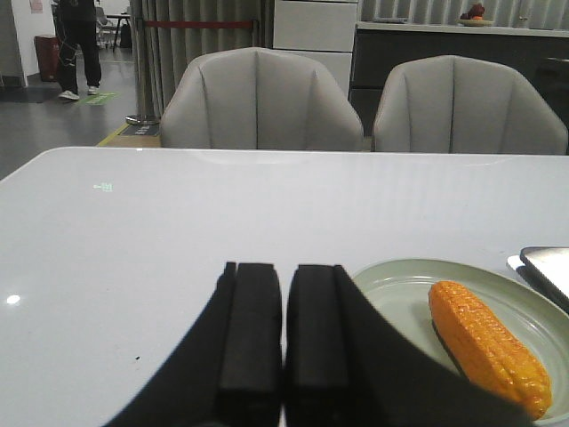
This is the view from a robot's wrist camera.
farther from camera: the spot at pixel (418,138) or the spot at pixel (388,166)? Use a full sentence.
Of the spot at pixel (418,138) and the spot at pixel (388,166), the camera is farther from the spot at pixel (418,138).
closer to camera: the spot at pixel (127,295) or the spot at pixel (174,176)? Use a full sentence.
Of the spot at pixel (127,295) and the spot at pixel (174,176), the lower depth value goes to the spot at pixel (127,295).
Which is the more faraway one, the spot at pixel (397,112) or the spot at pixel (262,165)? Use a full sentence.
Depth comparison of the spot at pixel (397,112) and the spot at pixel (262,165): the farther is the spot at pixel (397,112).
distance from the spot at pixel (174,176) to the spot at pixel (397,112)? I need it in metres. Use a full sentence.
In the real scene, the spot at pixel (174,176) and the spot at pixel (397,112) are separated by 0.634 meters, point to point.
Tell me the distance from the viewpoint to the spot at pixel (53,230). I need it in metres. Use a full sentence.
Looking through the camera, the spot at pixel (53,230) is about 0.535 meters away.
